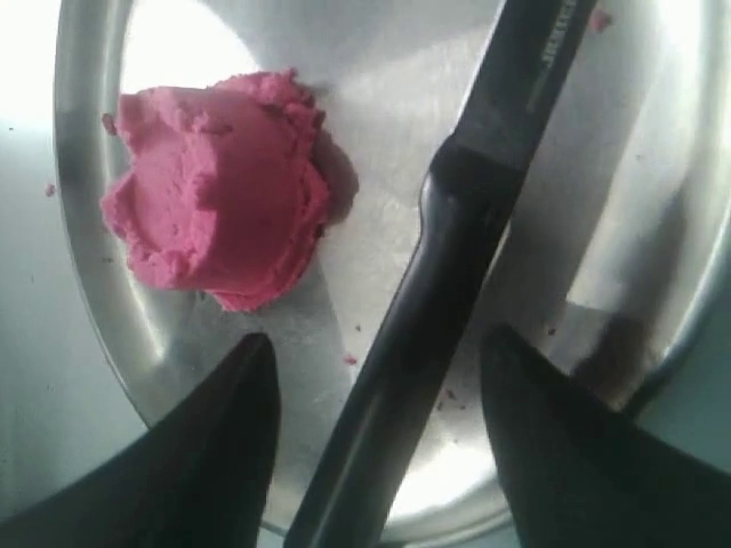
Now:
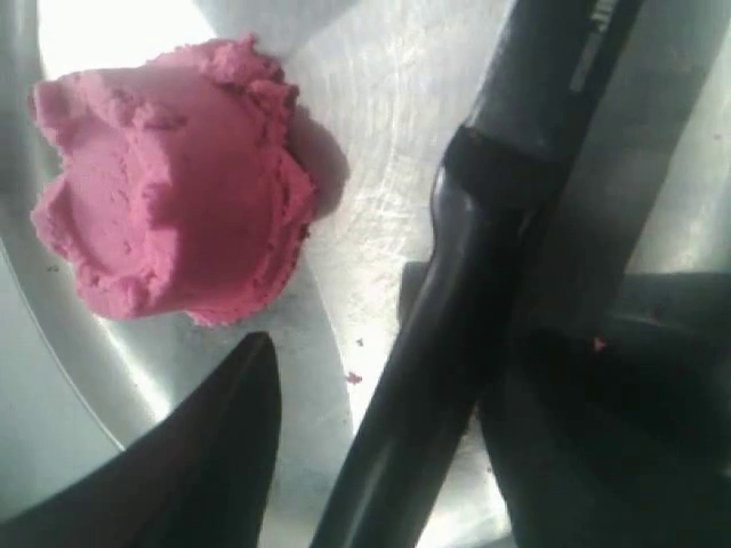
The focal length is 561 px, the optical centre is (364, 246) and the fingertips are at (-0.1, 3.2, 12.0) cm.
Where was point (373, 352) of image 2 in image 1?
[367, 338]
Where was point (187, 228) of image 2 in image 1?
[225, 213]
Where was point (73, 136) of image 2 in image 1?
[143, 139]
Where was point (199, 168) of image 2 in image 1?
[239, 166]
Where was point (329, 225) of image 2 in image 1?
[340, 227]
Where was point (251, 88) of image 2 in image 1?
[287, 110]
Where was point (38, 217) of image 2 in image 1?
[106, 203]
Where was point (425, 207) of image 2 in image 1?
[416, 209]
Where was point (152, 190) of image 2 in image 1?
[200, 178]
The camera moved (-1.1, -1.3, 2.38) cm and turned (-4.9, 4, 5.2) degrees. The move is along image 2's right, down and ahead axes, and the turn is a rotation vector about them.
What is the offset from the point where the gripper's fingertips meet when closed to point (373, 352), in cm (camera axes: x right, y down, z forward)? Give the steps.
Match in image 1: (367, 338)
Lens distortion: small
Without the rotation = (367, 338) rotated by (4.9, -4, -5.2) degrees = (334, 291)
Disparity in y = 291 − 352 = -61 px
Pixels from centre = 291 − 246 = 45 px
Depth = (focal length × move down − pixels from centre × move ahead) / disparity = (561 × (-1.3) − 45 × 2.38) / (-61) = (-729.3 − 107.1) / (-61) = -836.4 / (-61) = 13.7 cm
Right of the camera = (x − centre x) × depth / focal length = (373 − 364) × 13.7 / 561 = 0.2 cm
Down from the camera = (y − centre y) × depth / focal length = (352 − 246) × 13.7 / 561 = 2.6 cm
From the fingertips = (right, down, depth) − fingertips = (0.2, 2.6, 13.7) − (-0.1, 3.2, 12.0) = (0.3, -0.6, 1.7) cm
Would the fingertips close on that exact spot? no
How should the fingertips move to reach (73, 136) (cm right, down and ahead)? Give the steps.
Match in image 1: (143, 139)
Lens distortion: small
Without the rotation = (143, 139) rotated by (4.9, -4, -5.2) degrees = (80, 108)
Disparity in y = 108 − 136 = -28 px
Pixels from centre = 108 − 246 = -138 px
Depth = (focal length × move down − pixels from centre × move ahead) / disparity = (561 × (-1.3) − (-138) × 2.38) / (-28) = (-729.3 − (-328.44)) / (-28) = -400.86 / (-28) = 14.3 cm
Right of the camera = (x − centre x) × depth / focal length = (73 − 364) × 14.3 / 561 = -7.4 cm
Down from the camera = (y − centre y) × depth / focal length = (136 − 246) × 14.3 / 561 = -2.8 cm
From the fingertips = (right, down, depth) − fingertips = (-7.4, -2.8, 14.3) − (-0.1, 3.2, 12.0) = (-7.3, -6.0, 2.3) cm
Would the fingertips close on that exact spot? no
